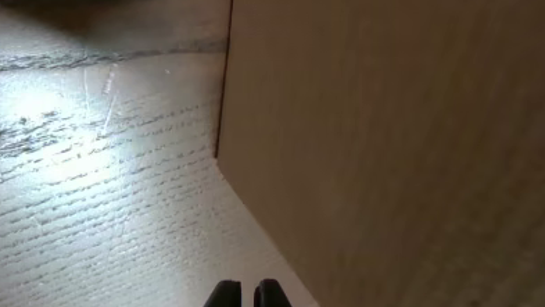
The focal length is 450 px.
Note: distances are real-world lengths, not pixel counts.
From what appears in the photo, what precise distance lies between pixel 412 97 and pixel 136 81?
0.070 m

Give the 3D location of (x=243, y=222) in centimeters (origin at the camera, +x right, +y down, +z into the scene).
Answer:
(-1.2, 2.7, 17.5)

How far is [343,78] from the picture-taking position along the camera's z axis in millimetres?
83

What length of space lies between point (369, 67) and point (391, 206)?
24mm

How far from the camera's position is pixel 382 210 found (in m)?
0.082

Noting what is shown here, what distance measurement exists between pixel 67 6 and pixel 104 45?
0.012 meters

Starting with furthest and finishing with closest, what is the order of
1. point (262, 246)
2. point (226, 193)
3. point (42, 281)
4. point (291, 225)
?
point (262, 246) → point (226, 193) → point (42, 281) → point (291, 225)

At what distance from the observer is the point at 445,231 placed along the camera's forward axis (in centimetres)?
7.1

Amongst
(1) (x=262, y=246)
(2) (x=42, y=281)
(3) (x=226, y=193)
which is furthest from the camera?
(1) (x=262, y=246)

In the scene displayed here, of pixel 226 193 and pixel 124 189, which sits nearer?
pixel 124 189

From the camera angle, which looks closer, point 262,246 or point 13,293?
point 13,293

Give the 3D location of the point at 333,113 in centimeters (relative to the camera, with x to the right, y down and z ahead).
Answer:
(1.2, -0.8, 8.8)

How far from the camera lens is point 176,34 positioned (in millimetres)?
110

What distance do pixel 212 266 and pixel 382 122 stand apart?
12.4 centimetres

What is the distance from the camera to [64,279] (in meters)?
0.140

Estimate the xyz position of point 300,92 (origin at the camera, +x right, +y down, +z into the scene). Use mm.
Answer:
(6, -13, 96)

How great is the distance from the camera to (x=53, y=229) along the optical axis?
0.412ft

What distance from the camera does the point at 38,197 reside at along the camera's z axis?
0.381 ft

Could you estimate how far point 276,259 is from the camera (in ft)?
0.680

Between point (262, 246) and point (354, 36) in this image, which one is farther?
point (262, 246)

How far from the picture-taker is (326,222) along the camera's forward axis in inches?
3.89

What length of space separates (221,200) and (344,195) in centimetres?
7.7
